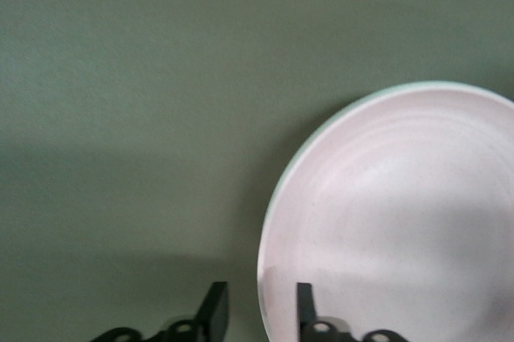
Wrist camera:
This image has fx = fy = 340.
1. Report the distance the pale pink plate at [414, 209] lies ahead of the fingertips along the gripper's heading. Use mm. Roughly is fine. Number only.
44
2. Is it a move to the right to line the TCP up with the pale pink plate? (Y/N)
Y.
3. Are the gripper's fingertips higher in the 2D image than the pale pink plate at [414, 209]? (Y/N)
N.
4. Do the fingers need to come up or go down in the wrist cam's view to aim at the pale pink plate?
up
